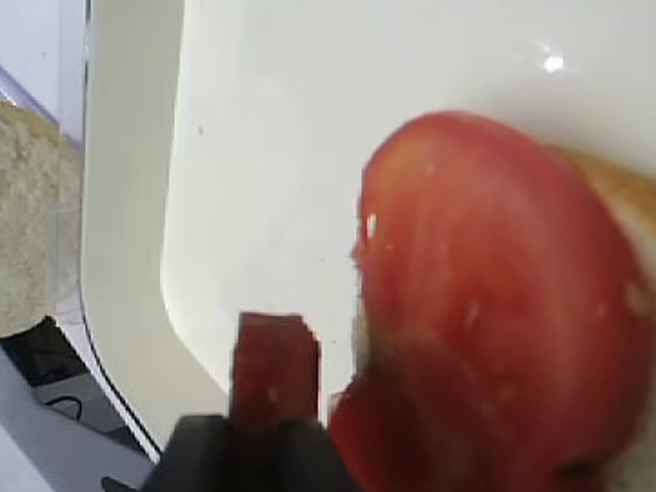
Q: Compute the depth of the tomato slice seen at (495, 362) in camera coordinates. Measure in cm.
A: around 13.8 cm
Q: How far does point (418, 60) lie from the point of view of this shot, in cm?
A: around 17.1 cm
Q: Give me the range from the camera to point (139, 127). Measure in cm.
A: around 25.1 cm
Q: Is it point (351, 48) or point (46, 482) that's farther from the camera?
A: point (46, 482)
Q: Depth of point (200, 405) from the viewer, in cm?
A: around 25.8 cm
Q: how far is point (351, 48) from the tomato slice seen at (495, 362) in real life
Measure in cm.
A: around 7.9 cm
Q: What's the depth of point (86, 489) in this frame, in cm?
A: around 42.6 cm
